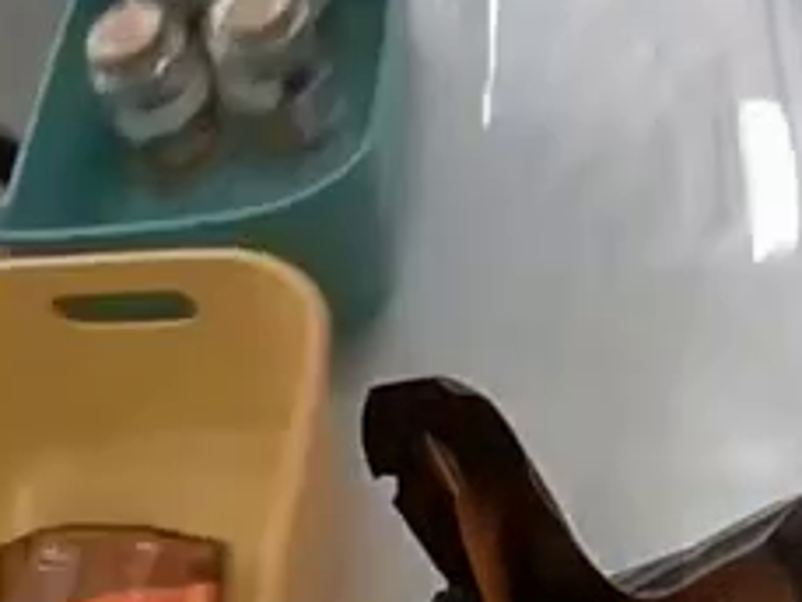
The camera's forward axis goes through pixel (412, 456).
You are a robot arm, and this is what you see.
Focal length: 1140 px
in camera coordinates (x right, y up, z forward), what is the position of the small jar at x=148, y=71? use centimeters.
[-9.4, 13.8, 40.7]

